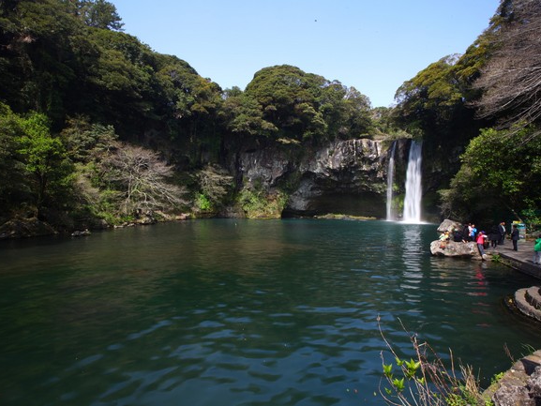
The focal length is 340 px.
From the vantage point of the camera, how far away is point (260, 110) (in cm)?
4648

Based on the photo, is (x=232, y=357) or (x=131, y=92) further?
(x=131, y=92)

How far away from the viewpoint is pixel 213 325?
6936mm

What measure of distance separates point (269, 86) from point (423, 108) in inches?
818

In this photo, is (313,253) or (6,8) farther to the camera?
(6,8)

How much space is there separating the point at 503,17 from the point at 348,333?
87.4 ft

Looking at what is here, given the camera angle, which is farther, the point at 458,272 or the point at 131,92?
the point at 131,92

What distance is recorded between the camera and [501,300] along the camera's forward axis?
28.9ft

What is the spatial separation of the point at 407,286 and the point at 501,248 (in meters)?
9.36

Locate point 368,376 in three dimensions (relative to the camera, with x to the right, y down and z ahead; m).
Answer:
(1.44, 2.56, 5.01)

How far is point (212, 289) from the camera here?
974 centimetres

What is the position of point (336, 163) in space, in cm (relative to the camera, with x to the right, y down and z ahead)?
(899, -541, 4658)

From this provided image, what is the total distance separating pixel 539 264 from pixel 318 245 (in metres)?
9.94

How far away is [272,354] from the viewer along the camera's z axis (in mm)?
5630

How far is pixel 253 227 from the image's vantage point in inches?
1239

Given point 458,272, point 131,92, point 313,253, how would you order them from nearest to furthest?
point 458,272 → point 313,253 → point 131,92

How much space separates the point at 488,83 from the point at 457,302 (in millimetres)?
9623

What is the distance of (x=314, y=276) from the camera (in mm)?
11407

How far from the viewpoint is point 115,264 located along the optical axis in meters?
12.9

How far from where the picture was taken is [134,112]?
1614 inches

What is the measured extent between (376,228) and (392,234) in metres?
6.04

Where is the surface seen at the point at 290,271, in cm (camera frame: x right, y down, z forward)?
(70, 246, 1218)

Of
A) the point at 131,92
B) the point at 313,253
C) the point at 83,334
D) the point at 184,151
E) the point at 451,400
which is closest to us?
the point at 451,400
